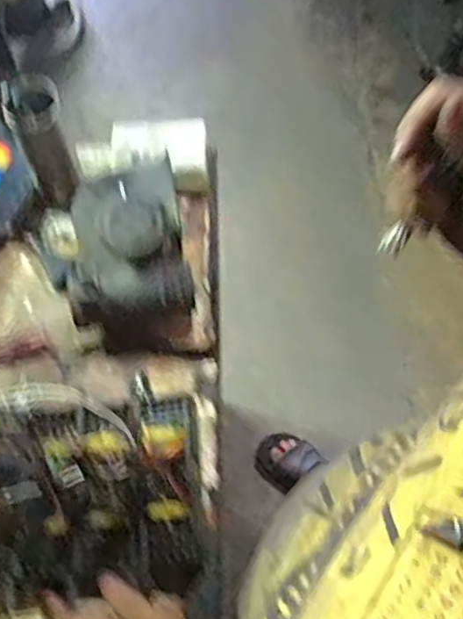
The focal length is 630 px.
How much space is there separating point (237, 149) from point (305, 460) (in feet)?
3.182

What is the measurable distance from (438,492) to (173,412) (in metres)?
0.295

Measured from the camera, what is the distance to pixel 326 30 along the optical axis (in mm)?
1917

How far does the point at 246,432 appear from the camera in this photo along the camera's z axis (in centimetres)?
145.3

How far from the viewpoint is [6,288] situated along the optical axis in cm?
62.5

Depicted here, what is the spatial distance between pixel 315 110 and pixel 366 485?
5.438 ft

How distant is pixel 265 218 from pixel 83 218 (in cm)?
120.4

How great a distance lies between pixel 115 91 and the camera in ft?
6.842

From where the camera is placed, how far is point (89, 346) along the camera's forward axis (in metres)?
0.594

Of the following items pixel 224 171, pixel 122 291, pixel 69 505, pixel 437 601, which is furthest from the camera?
pixel 224 171

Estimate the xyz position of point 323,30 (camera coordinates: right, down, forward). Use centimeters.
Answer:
(26.8, -81.9, 191.5)

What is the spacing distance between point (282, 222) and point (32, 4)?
1052 mm

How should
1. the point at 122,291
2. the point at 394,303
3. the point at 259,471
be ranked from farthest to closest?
1. the point at 394,303
2. the point at 259,471
3. the point at 122,291

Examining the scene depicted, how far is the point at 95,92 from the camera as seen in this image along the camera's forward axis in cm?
209.6

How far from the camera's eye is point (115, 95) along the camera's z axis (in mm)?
2089

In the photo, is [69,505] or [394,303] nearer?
[69,505]

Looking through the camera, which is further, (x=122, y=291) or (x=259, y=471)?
(x=259, y=471)

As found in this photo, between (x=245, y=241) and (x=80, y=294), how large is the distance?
4.010 ft

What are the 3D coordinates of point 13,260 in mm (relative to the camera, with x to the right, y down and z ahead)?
(-221, -50, 633)

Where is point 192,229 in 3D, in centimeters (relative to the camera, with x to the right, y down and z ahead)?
(-4.1, -8.2, 65.8)

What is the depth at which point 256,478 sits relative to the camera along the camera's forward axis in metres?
1.374

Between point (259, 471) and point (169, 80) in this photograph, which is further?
point (169, 80)

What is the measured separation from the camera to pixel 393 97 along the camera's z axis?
183.0 centimetres
